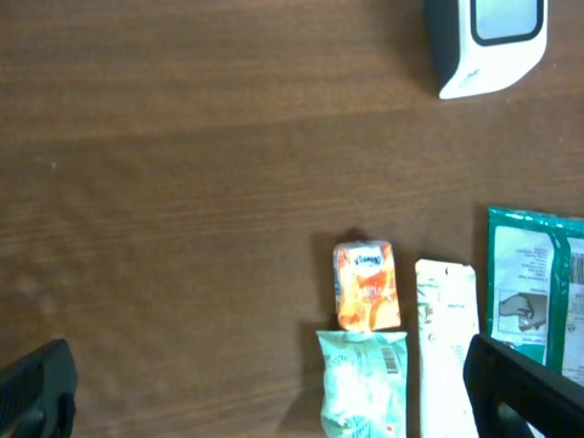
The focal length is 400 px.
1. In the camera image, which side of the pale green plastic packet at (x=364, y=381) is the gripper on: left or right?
left
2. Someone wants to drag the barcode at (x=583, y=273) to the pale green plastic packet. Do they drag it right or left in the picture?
left
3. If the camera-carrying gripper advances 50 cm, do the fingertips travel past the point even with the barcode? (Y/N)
Y
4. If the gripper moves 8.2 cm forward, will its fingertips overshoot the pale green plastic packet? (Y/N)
N
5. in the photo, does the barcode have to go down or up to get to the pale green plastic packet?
down
